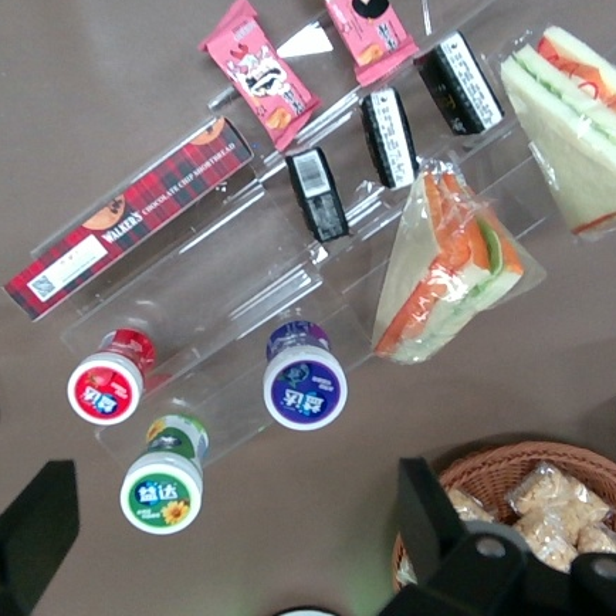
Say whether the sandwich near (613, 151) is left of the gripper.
No
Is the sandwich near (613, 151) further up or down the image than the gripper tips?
Up
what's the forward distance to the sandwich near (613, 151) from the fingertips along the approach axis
188 millimetres
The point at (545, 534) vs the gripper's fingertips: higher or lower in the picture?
Lower
